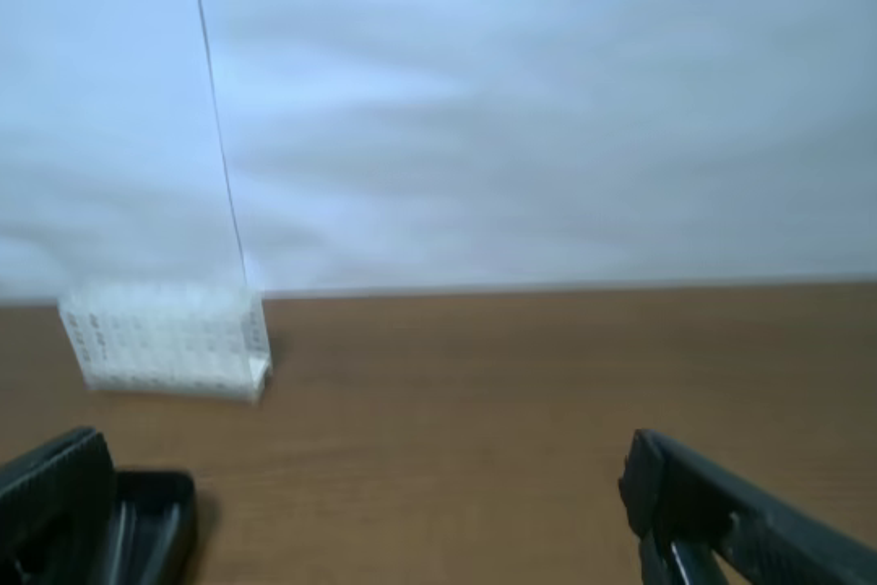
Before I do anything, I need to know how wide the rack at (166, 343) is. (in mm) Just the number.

102

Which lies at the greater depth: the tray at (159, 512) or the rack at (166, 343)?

rack

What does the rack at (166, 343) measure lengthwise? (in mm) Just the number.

185

